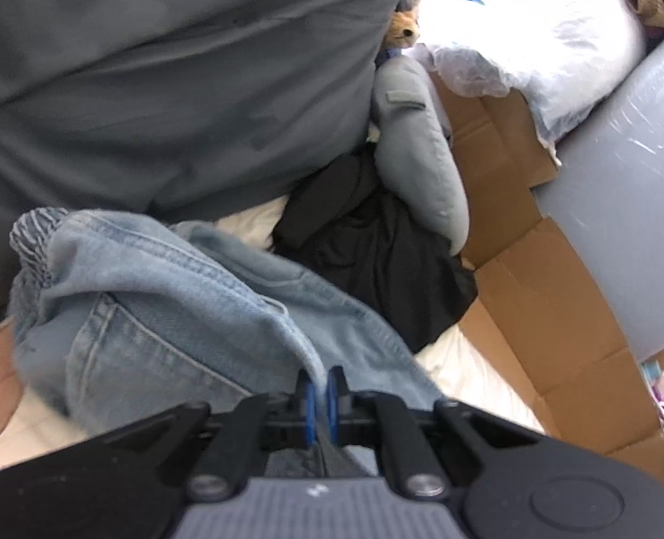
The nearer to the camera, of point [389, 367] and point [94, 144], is point [94, 144].
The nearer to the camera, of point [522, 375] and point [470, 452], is point [470, 452].
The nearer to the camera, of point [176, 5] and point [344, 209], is point [176, 5].
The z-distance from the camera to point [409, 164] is 41 centimetres.
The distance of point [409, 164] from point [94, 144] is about 33 centimetres.
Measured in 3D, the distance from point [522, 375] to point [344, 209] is 54 centimetres.
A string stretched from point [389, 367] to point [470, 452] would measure 36 centimetres.
